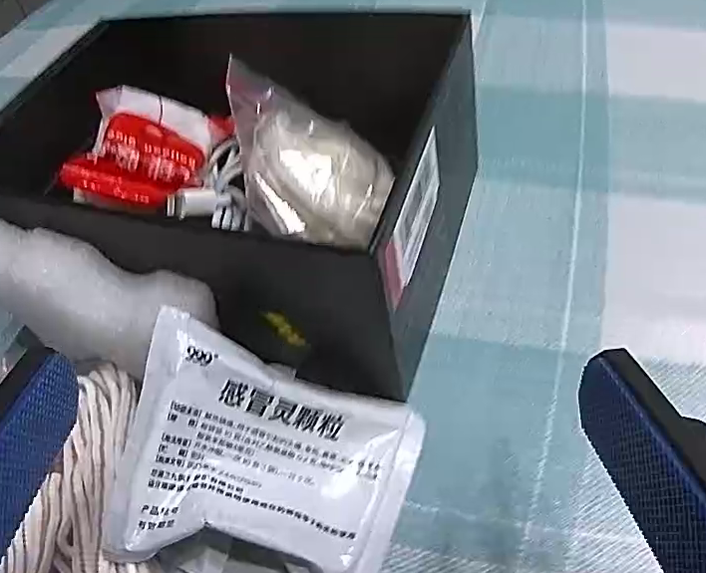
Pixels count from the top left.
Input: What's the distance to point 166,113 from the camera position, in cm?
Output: From where the picture was taken, point 166,113 is about 24.2 centimetres away.
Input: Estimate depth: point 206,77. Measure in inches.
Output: The estimated depth of point 206,77 from the camera is 10.1 inches.
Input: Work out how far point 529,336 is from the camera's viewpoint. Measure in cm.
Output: Point 529,336 sits 19.9 centimetres from the camera.
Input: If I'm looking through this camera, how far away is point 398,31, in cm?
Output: The range from the camera to point 398,31 is 21.0 centimetres.
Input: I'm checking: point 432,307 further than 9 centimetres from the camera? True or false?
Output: True
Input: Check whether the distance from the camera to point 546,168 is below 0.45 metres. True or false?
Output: True
